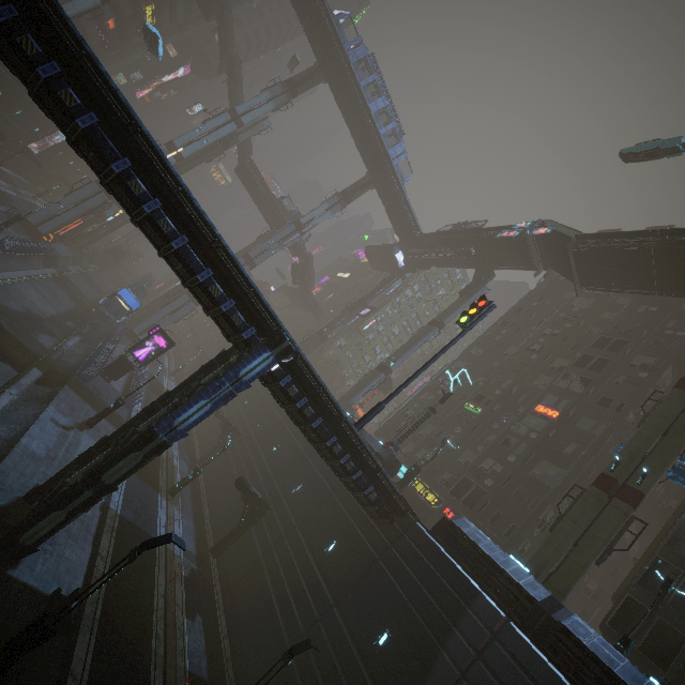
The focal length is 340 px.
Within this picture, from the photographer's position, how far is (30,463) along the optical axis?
15352mm

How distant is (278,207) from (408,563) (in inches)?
2251

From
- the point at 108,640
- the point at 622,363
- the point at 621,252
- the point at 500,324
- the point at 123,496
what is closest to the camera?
the point at 108,640

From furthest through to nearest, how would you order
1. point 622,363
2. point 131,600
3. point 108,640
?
point 622,363
point 131,600
point 108,640

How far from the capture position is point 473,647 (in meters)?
13.8

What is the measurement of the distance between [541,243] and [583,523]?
95.1 ft

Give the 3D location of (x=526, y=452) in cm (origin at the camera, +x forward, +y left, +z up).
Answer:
(2967, -1590, -950)

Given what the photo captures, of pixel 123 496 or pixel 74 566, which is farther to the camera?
pixel 123 496

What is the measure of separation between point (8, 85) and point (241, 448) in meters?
44.1

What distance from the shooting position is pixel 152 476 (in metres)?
24.4

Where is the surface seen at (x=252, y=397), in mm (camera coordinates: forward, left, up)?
(42031, 11099, -6764)

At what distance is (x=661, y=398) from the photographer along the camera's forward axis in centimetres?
2239

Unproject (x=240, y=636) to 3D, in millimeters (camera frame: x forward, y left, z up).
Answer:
(19000, 5670, -16298)

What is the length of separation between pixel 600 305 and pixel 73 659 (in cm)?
5101

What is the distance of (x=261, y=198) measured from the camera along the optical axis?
59.7 metres

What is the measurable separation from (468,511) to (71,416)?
2919cm

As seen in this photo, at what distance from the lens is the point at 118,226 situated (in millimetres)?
56531

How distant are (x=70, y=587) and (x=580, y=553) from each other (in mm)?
23345

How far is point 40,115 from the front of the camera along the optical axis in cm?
4284

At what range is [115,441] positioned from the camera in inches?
536

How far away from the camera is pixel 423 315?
3093 inches

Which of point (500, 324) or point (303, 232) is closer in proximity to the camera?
point (500, 324)

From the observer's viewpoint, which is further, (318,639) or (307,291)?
(307,291)
